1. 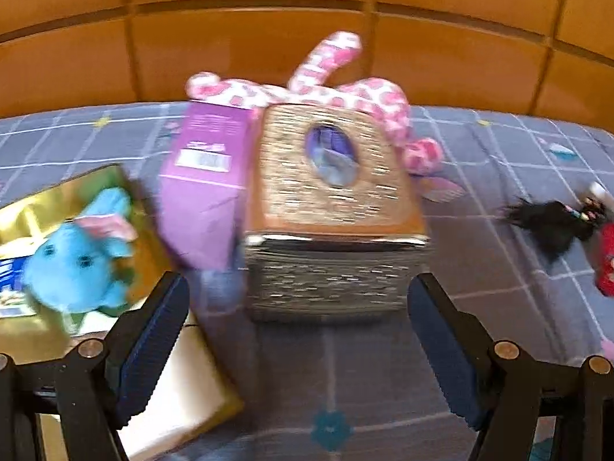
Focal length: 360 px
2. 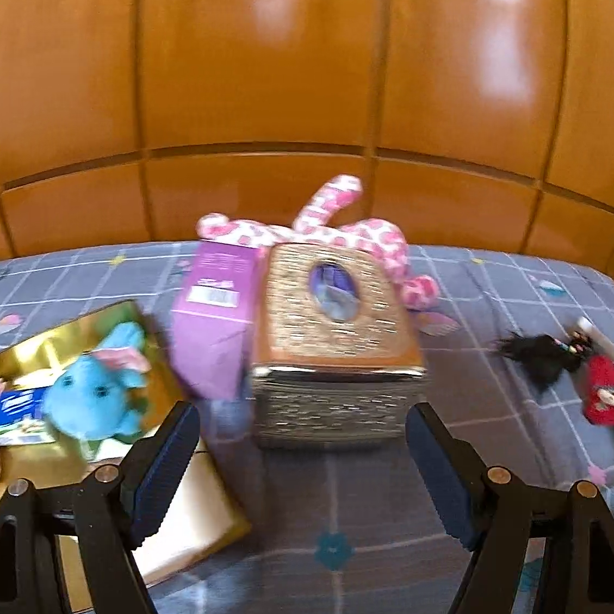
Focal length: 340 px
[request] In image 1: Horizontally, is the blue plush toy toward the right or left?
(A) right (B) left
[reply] B
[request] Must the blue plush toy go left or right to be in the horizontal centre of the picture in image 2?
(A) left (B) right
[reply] B
